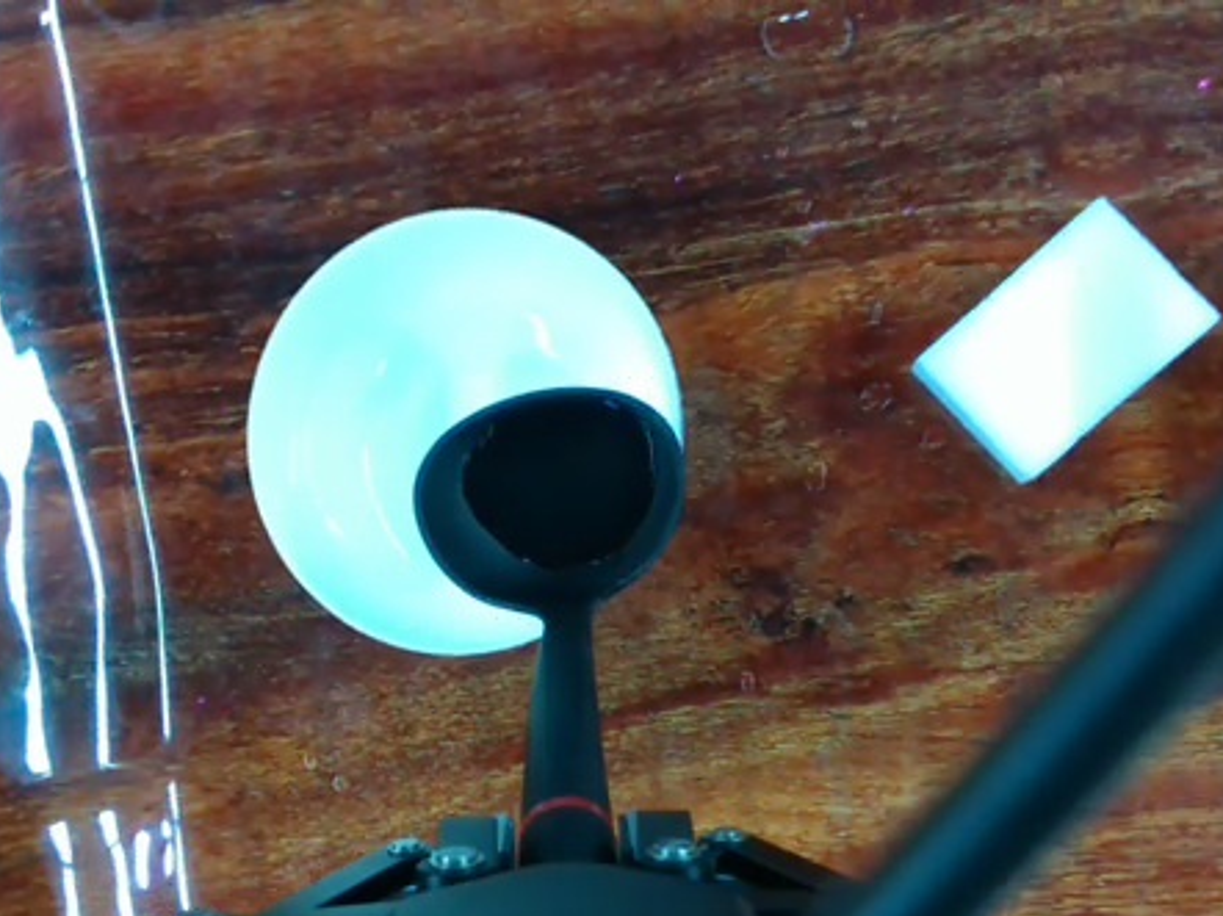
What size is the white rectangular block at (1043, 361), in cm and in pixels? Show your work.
Physical size ≈ 10.3 cm
Endpoints: (968, 428), (1160, 257)
Size in the image = √((1160 - 968)² + (428 - 257)²) = 257 px
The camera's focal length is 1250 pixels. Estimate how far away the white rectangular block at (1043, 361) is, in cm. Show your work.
Distance from the camera = focal length · physical size / size in the image = 1250 · 10.3 / 257 = 50.1 cm
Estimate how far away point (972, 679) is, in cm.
55.5
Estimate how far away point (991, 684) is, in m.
0.55
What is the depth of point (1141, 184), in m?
0.55
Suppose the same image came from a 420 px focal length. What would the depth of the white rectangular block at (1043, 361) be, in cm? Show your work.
Distance from the camera = focal length · physical size / size in the image = 420 · 10.3 / 257 = 16.8 cm
